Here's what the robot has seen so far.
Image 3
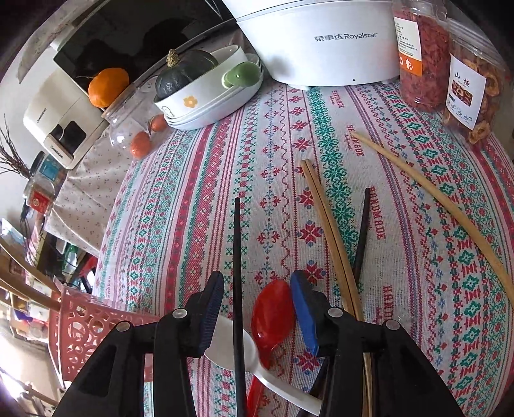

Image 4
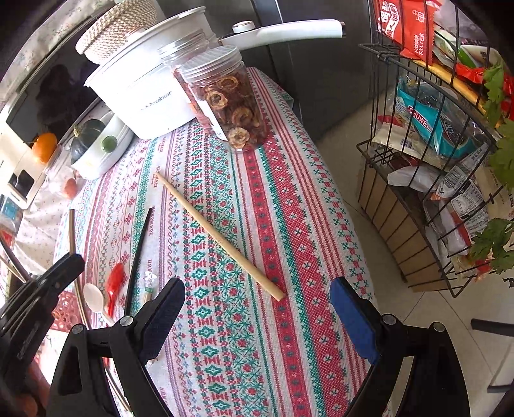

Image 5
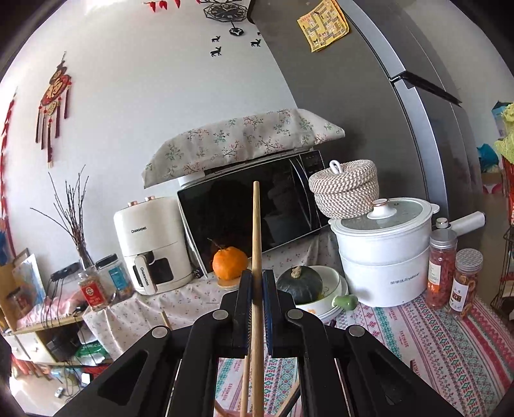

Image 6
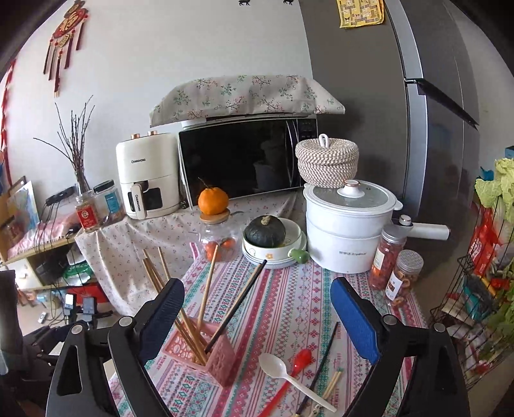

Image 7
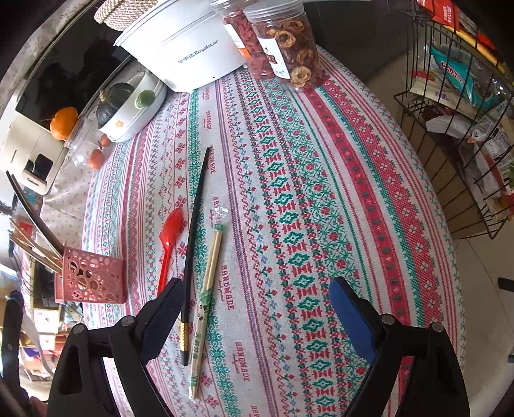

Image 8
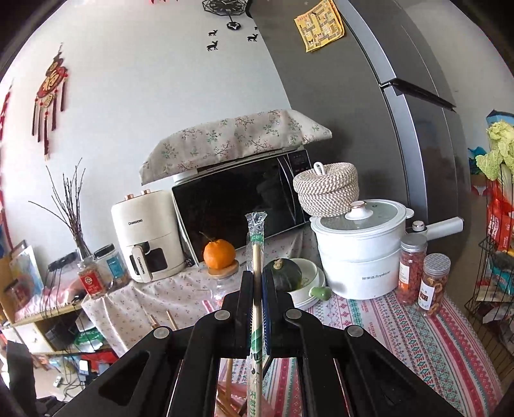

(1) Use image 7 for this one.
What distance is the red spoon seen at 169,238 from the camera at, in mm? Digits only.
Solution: 200
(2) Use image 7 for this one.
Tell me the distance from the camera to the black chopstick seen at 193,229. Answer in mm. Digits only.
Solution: 194
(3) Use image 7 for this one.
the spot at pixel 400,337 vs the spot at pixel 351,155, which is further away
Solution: spot at pixel 351,155
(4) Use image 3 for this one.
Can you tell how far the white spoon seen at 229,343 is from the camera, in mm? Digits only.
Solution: 107
